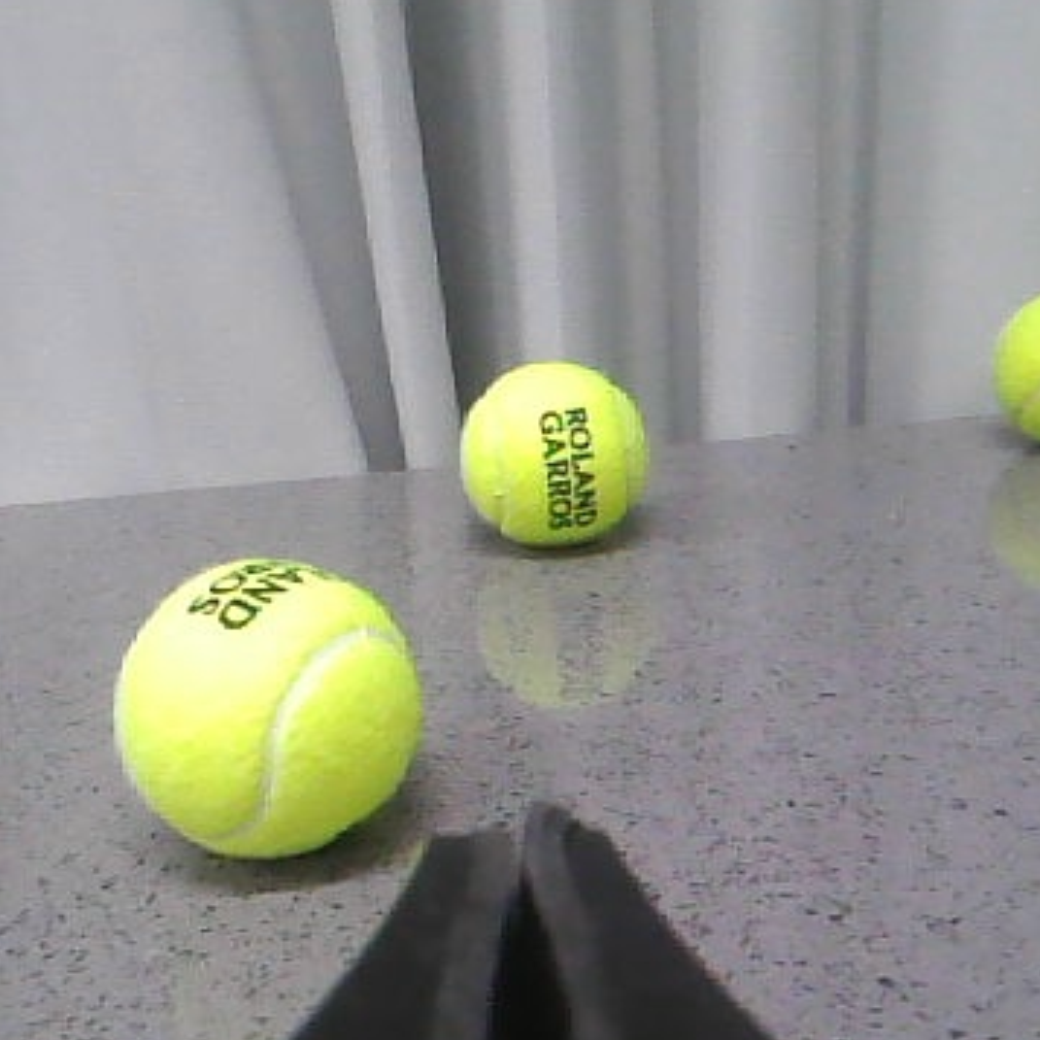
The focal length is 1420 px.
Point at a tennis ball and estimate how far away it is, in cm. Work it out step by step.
Location: (266, 688)
Endpoints: (115, 707), (420, 707)
Size in pixels = 420 - 115 = 305 px
Real size ≈ 6.8 cm
Distance from the camera = focal length × real size / size in pixels = 1420 × 6.8 / 305 = 31.7 cm
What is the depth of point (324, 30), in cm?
61.4
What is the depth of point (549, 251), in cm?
63.5
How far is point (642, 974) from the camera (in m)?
0.09
